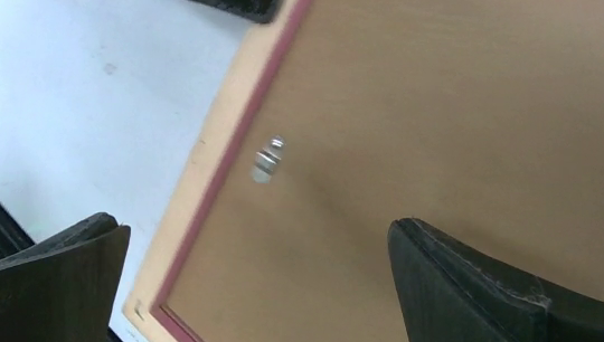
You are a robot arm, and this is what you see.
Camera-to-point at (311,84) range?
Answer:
7.9in
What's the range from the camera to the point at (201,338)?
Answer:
9.8in
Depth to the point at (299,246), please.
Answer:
8.6in
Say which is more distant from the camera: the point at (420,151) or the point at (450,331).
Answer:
the point at (420,151)
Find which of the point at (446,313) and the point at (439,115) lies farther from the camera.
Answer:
the point at (439,115)
